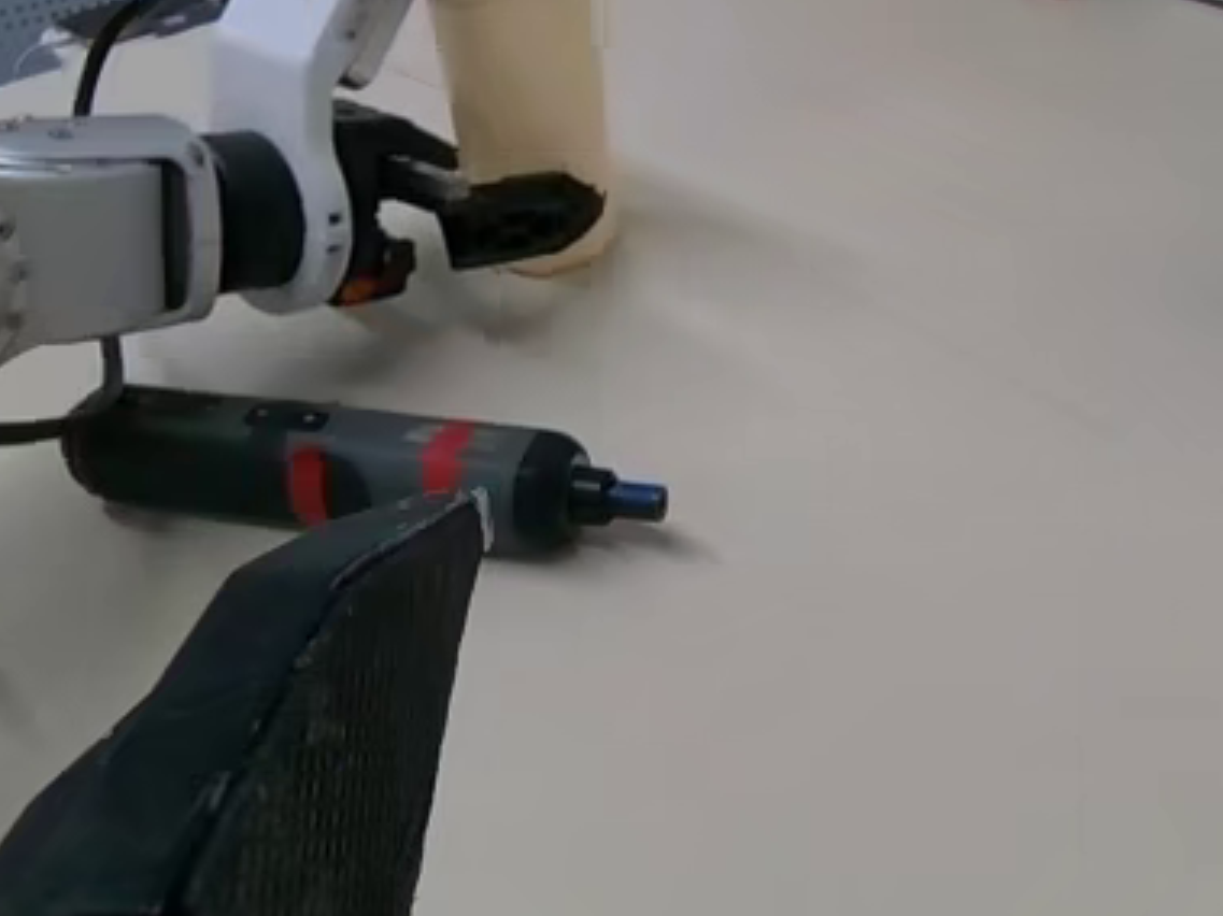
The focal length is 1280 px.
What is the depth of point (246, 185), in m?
0.357
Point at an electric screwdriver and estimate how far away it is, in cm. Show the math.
Pixel: (188, 456)
Edge pixels: (65, 441), (664, 509)
Size in the image = √((664 − 65)² + (509 − 441)²) = 603 px
Real size ≈ 16.0 cm
Depth = focal length × real size / size in the image = 1280 × 16.0 / 603 = 34.0 cm
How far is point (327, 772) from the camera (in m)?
0.070
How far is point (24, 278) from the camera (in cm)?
30.1
